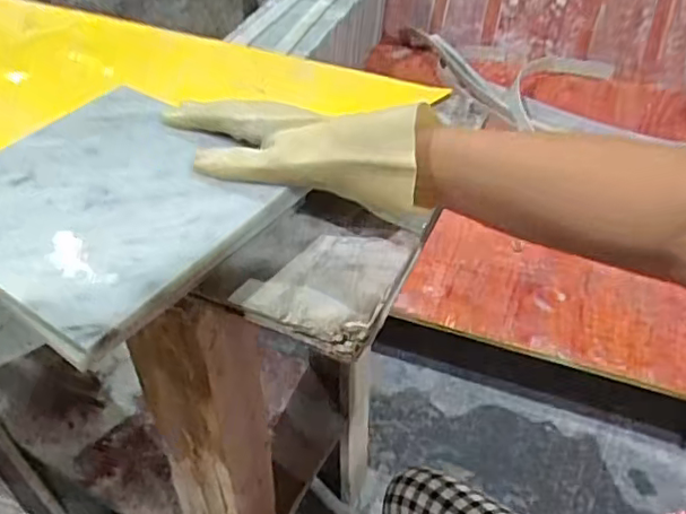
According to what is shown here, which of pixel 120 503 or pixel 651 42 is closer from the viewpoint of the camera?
pixel 120 503

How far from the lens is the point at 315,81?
0.620m

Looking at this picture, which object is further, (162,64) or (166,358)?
(162,64)

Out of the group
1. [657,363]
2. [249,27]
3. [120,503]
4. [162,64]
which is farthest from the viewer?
[249,27]

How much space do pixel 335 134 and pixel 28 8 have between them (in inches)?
19.09

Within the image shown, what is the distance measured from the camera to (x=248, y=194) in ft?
1.420

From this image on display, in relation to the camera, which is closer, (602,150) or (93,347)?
(93,347)

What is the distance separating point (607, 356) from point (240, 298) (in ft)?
2.783

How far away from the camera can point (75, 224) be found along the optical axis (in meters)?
0.407

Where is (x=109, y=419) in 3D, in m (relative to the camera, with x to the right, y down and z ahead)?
(-0.328, 0.228, 0.911)

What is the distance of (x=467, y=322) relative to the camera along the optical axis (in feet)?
3.627

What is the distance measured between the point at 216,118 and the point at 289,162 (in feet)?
0.264

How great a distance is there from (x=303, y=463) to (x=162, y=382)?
16.83 inches

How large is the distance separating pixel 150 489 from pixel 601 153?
1296 mm

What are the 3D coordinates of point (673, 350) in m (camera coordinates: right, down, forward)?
(0.530, 0.151, 1.088)

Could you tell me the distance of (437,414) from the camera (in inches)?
50.30

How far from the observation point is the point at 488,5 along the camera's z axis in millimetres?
2213

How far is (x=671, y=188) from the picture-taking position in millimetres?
1674

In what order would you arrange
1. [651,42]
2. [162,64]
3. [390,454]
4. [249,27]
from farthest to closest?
[651,42] → [249,27] → [390,454] → [162,64]

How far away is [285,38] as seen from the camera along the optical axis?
166.7 cm

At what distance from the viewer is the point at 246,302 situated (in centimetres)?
41.8

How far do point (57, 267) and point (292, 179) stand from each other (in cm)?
15.6

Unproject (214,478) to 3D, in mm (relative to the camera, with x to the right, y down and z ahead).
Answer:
(-119, 204, 604)
